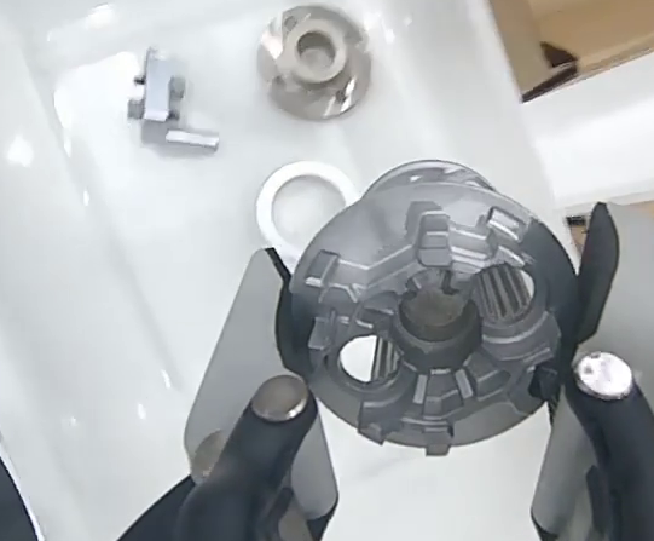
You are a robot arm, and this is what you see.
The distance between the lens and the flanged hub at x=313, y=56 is 29 centimetres.
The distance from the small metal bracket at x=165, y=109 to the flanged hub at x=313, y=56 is 7 centimetres.
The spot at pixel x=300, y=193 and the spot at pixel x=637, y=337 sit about 24 centimetres from each other.
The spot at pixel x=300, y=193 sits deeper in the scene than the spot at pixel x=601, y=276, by 21 centimetres.
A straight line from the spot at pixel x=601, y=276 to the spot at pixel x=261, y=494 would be 6 centimetres long.
